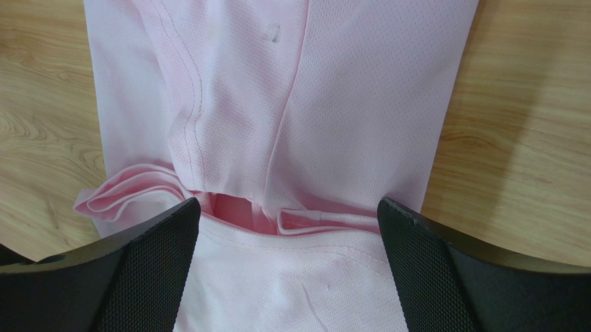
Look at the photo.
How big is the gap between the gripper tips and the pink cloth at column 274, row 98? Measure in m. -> roughly 0.053m
